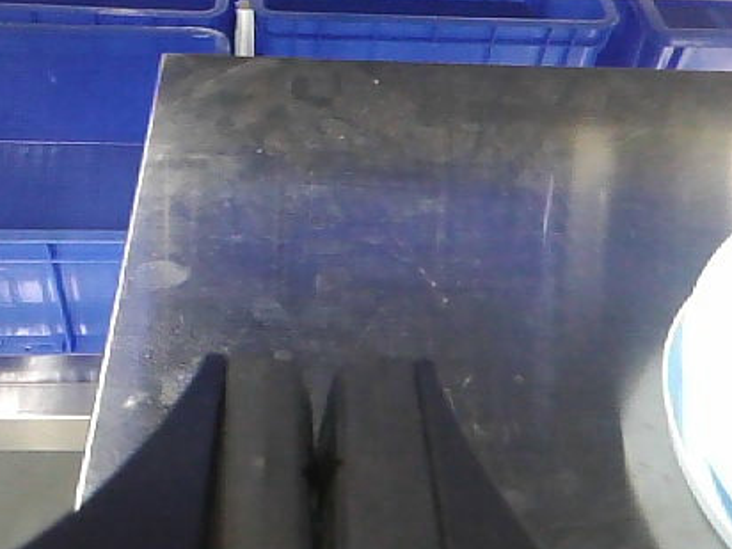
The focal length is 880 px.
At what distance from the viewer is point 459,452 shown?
0.322 ft

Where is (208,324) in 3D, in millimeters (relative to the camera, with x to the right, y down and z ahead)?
(-65, 20, 359)

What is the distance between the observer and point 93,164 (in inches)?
37.88

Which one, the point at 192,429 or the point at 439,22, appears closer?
the point at 192,429

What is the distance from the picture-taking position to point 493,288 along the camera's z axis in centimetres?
38.8

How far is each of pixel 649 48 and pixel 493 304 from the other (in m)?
0.566

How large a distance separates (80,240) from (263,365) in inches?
24.35

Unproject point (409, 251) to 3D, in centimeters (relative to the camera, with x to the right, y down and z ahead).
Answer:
(1.9, -1.1, 39.7)

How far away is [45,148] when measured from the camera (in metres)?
0.971

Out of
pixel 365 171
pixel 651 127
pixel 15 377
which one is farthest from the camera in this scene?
pixel 15 377

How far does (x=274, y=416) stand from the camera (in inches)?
4.04

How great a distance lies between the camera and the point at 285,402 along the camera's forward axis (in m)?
0.105

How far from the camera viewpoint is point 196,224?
0.397 meters

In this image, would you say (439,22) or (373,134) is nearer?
(373,134)

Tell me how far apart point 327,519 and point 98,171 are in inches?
36.36

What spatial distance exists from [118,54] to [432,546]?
2.961 feet

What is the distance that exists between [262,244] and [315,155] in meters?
0.066

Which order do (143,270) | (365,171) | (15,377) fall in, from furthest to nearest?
1. (15,377)
2. (365,171)
3. (143,270)

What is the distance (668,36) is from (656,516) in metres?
0.624

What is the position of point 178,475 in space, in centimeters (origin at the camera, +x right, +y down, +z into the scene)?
(-1.9, 2.0, 8.8)

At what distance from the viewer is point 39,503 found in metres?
1.208

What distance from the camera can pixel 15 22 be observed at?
34.45 inches
